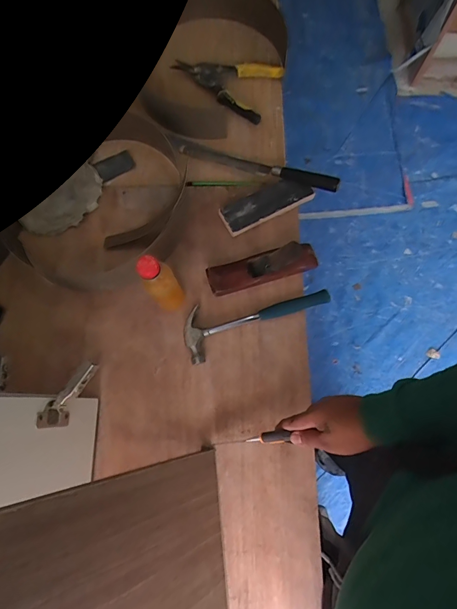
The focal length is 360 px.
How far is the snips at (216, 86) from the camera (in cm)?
78.1
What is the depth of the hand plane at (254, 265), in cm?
63.3
